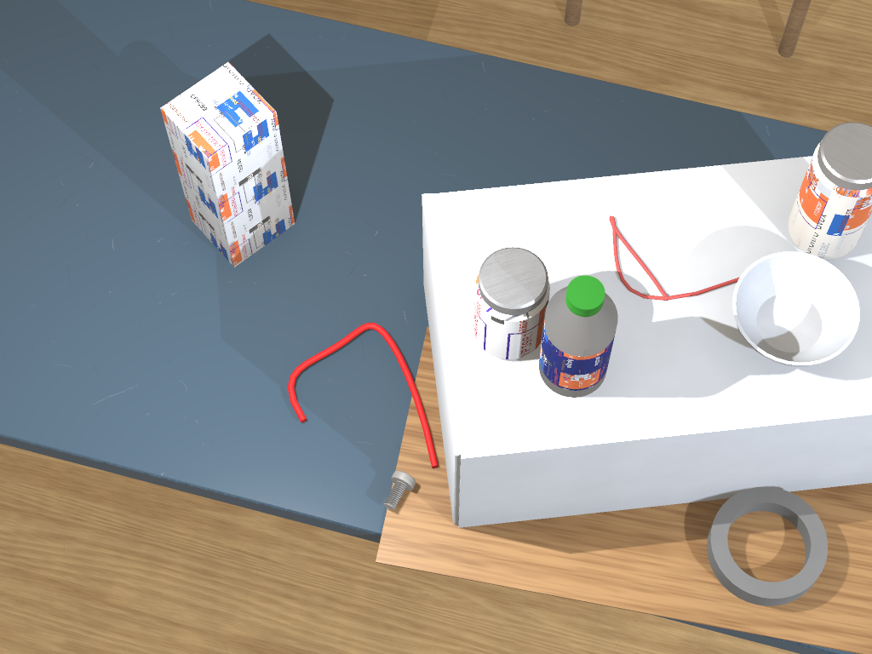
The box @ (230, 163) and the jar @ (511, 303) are 0.33 m apart.
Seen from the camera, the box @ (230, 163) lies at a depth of 1.50 m.
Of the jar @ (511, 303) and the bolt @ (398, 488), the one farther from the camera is the bolt.
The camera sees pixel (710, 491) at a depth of 1.52 m.
